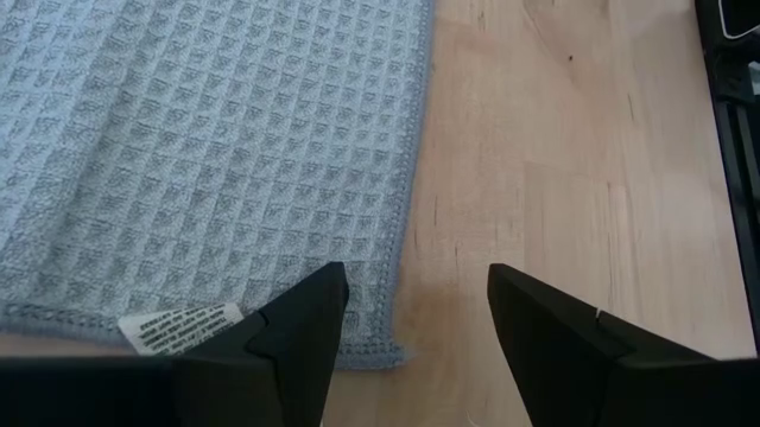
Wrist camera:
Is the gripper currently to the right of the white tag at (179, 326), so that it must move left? Yes.
